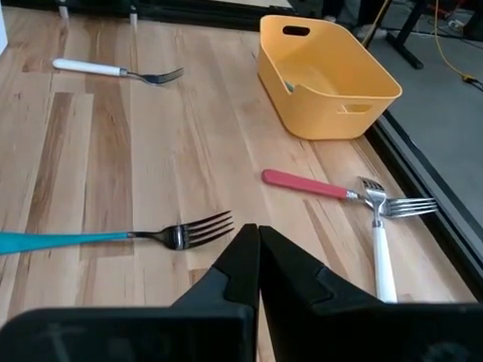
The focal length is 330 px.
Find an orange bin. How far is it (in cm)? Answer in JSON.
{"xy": [346, 79], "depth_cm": 49.6}
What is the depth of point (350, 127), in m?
0.420
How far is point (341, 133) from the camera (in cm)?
42.6
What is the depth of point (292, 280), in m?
0.068
